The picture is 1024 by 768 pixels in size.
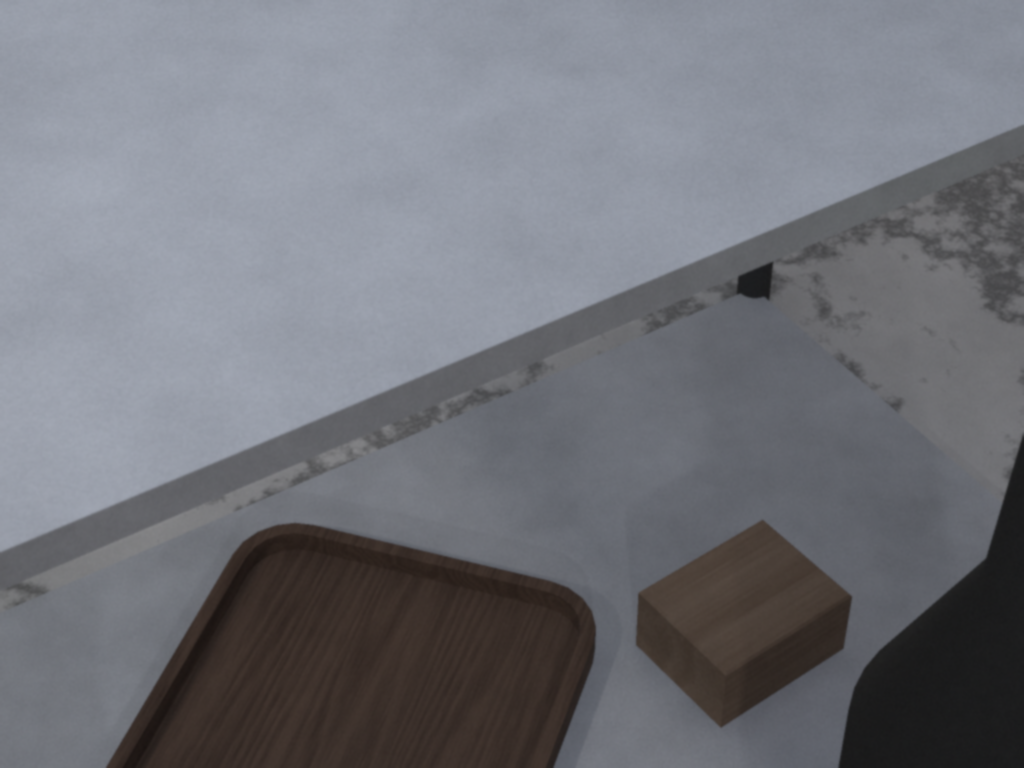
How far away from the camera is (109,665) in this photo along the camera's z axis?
661mm

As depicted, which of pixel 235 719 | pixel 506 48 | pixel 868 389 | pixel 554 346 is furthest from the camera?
pixel 868 389

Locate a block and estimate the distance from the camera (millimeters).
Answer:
(742,622), 632 millimeters

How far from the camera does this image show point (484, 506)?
0.72 metres

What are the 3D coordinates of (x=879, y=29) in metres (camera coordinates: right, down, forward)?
(0.079, -0.076, 0.393)

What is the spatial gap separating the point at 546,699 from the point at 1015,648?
292 millimetres

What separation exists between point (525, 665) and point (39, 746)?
0.17 meters

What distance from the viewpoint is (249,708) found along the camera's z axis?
25.27 inches

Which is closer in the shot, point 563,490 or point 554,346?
point 554,346

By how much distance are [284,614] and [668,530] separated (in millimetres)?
150

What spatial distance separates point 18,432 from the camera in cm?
30.4

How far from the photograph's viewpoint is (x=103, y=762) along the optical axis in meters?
0.63

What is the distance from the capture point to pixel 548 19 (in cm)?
39.8

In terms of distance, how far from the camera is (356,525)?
71.1cm

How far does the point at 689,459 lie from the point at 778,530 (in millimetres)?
50

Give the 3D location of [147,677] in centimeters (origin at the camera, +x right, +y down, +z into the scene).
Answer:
(-13.1, 10.5, 65.7)

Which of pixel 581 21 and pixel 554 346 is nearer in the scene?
pixel 554 346

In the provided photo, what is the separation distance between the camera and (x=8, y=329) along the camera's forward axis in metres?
0.32
